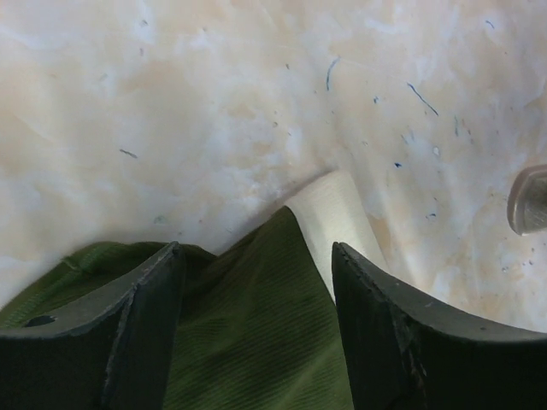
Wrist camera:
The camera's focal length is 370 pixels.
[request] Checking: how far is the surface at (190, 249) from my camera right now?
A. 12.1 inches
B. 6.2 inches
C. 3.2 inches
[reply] B
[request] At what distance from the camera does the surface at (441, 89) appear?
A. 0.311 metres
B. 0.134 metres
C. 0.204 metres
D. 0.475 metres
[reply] C
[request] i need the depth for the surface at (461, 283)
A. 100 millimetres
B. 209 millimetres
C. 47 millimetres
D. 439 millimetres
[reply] B
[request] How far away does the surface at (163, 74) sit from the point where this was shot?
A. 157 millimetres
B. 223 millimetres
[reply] A
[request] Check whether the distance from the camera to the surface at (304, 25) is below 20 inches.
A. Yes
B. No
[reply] A
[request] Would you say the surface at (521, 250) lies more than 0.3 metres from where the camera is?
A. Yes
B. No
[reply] B
